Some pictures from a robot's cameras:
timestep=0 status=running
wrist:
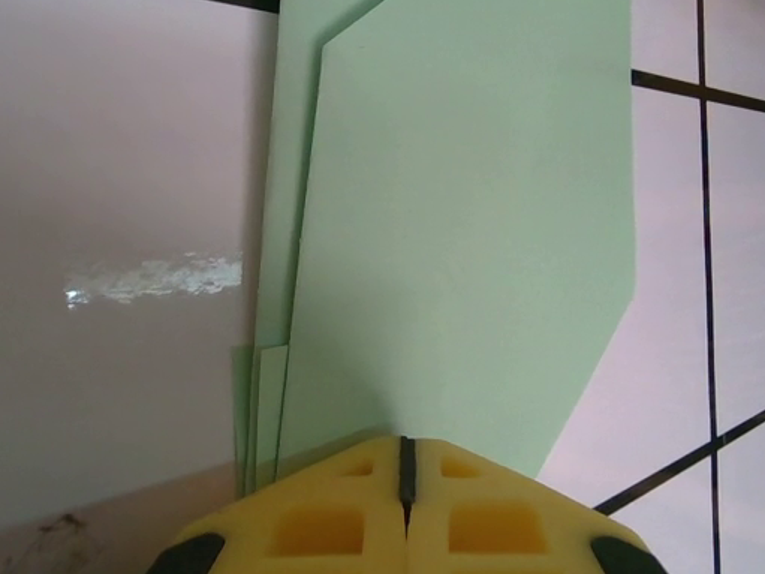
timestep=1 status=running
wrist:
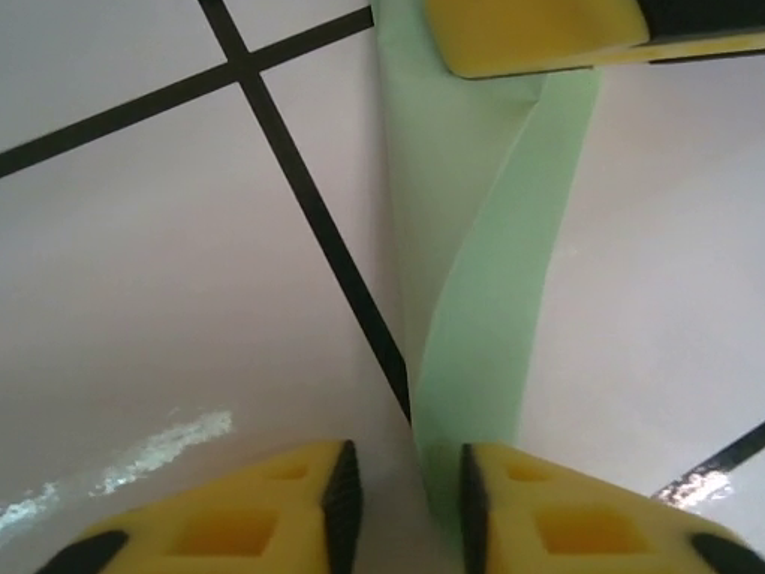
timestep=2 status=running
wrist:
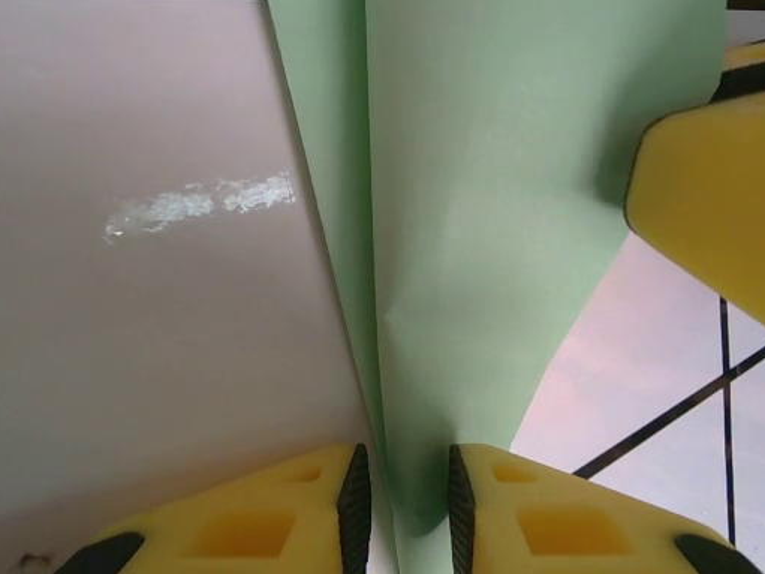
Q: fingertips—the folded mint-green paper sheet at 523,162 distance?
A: 5.1cm
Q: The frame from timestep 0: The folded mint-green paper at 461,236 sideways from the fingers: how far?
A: Right by 1.0cm
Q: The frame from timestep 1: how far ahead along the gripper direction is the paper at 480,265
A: 2.3cm
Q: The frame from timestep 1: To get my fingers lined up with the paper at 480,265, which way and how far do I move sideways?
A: Right by 1.3cm
